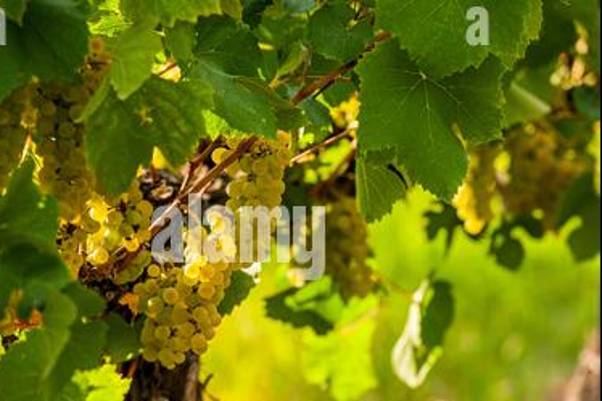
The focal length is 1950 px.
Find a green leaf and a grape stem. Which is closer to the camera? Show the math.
Green leaf: pixel (427, 116), depth: about 146.2 cm
Grape stem: pixel (322, 144), depth: about 166.6 cm
Comparison: 146.2 < 166.6
Closer: green leaf
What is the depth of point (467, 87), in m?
1.46
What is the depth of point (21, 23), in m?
1.33
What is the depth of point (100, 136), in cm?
132.5
